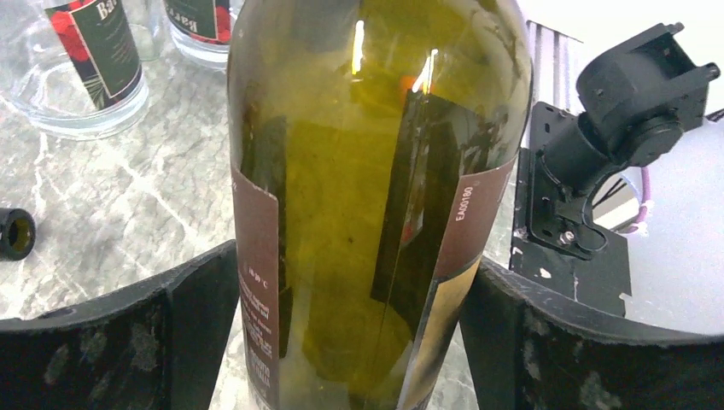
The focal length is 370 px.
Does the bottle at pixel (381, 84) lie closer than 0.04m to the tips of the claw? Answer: No.
